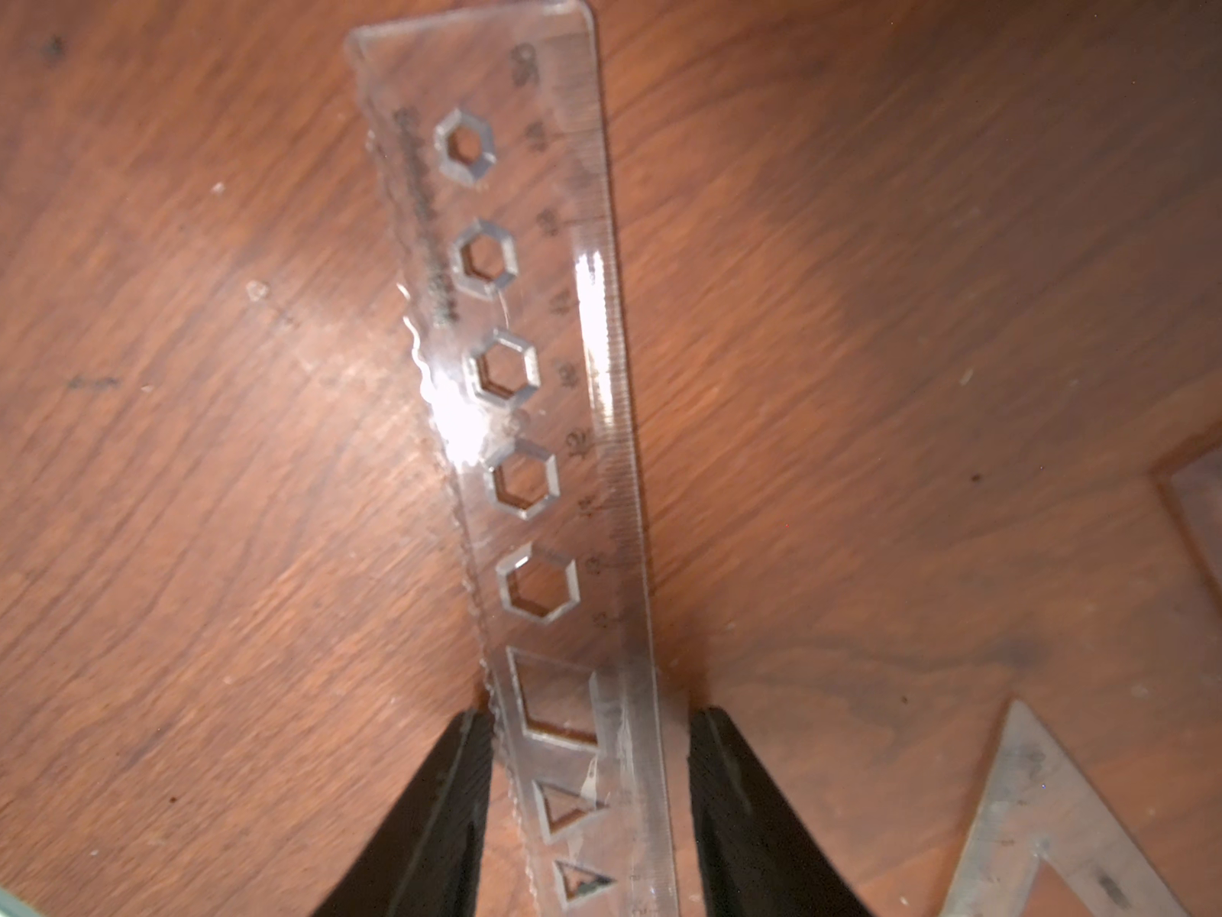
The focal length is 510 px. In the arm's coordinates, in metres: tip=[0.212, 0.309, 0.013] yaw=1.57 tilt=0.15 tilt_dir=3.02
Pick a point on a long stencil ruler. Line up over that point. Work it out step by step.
Long stencil ruler: pixel (477, 84)
Spot straight below the gripper: (603, 727)
Error right in the image ≈ -0.017 m
Error up in the image ≈ 0.100 m
Image right, in the arm's axes = (cos(yaw), sin(yaw)) = (cos(1.57), sin(1.57)) = (0.001, 1.000)
Image up, in the arm's axes = (-sin(yaw), cos(yaw)) = (-1.000, 0.001)
Move = error right × image right + error up × image up = -0.017 × (0.001, 1.000) + 0.100 × (-1.000, 0.001) = (-0.100, -0.017) m
Target = tip + move = (0.212, 0.309) + (-0.100, -0.017) = (0.112, 0.292) m
Distance to move = √((-0.100)² + (-0.017)²) = 0.101 m
Already lined up (within 0.02 m)? 0.101 ≥ 0.02, so no
